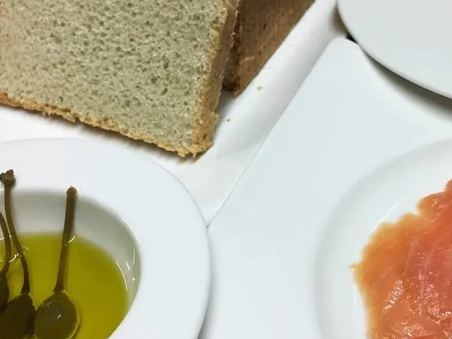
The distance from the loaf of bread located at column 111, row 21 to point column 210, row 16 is 5 centimetres.
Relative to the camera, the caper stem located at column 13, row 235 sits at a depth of 32 centimetres.
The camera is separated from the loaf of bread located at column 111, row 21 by 39 centimetres.
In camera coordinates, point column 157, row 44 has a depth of 39 centimetres.
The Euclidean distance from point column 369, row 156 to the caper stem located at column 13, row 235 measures 15 centimetres.
